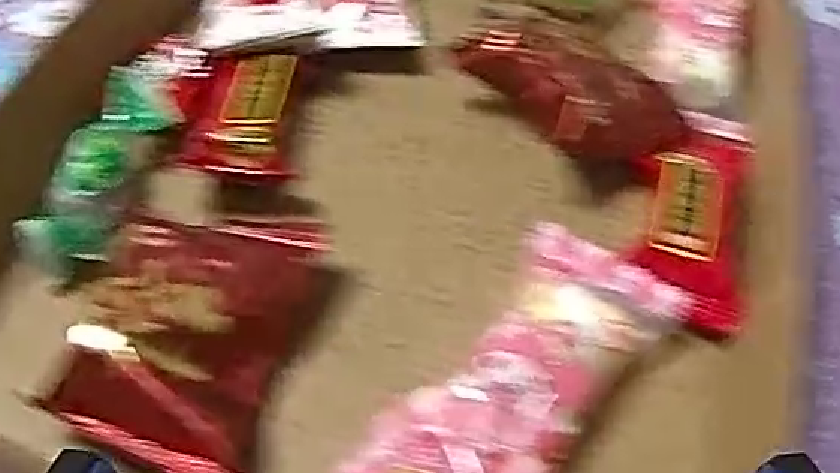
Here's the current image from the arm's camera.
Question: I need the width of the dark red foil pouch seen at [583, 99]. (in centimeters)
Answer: I'd say 3.0 centimeters.

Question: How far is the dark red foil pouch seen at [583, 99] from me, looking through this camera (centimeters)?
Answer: Roughly 24.4 centimeters.

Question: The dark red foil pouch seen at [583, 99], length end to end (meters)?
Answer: 0.063 meters or so.

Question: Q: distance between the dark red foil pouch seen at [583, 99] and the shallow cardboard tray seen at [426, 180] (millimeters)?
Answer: 50 millimeters or so.

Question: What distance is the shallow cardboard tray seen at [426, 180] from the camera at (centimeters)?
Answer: The camera is 26.0 centimeters from the shallow cardboard tray seen at [426, 180].

